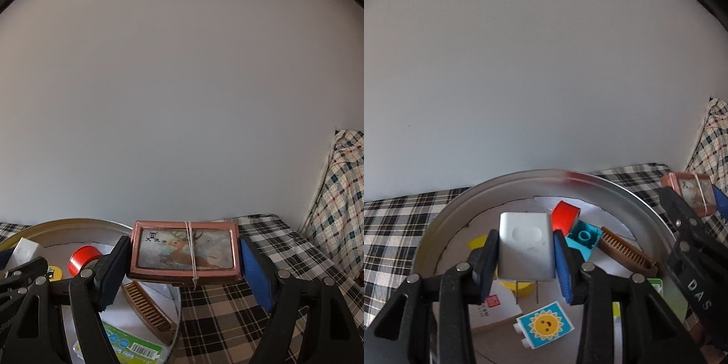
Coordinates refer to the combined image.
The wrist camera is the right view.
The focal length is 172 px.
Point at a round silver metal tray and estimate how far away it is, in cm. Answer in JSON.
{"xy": [634, 199], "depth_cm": 18.4}
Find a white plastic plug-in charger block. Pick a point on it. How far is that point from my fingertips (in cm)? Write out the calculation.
Where the fingertips would meet: at (525, 235), depth ≈ 13.1 cm
White plastic plug-in charger block: at (523, 246), depth ≈ 10.3 cm
Ahead = object depth − fingertip depth = 10.3 − 13.1 = -2.8 cm
Right of the fingertips ≈ -0.1 cm
Down from the fingertips ≈ 0.0 cm
Straight-line distance = √(ahead² + right² + down²) = √((-2.8)² + (-0.1)² + 0.0²) = 2.8 cm
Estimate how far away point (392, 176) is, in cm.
26.7
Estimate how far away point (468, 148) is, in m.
0.276
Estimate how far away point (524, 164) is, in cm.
31.5
